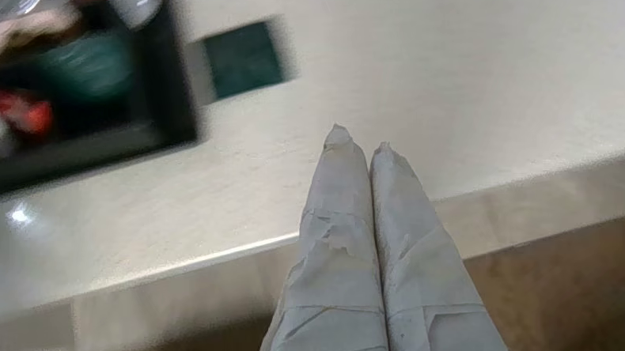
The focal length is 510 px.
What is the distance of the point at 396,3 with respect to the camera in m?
0.507

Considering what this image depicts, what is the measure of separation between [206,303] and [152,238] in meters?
0.838

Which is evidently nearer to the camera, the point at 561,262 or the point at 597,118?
the point at 597,118

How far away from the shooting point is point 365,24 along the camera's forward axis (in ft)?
1.653

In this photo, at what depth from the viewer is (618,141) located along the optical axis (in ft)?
1.503

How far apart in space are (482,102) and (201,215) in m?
0.279

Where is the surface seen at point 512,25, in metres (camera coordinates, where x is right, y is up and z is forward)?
(0.192, 0.144, 0.492)

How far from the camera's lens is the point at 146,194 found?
47.3 centimetres

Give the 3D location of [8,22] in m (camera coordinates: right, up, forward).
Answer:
(-0.256, 0.128, 0.438)

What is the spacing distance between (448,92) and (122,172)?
1.033 feet

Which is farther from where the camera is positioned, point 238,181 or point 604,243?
point 604,243

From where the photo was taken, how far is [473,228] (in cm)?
132.5

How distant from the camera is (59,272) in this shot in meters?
0.458

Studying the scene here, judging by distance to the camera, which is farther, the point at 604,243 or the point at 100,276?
the point at 604,243

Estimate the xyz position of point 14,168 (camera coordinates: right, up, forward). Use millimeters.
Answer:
(-267, 6, 461)

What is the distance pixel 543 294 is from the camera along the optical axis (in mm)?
1267

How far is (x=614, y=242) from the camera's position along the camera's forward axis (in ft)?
4.233

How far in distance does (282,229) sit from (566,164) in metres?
0.263

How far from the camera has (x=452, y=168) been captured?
46.0cm

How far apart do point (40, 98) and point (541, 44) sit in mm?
464

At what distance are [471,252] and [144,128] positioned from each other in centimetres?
105.7
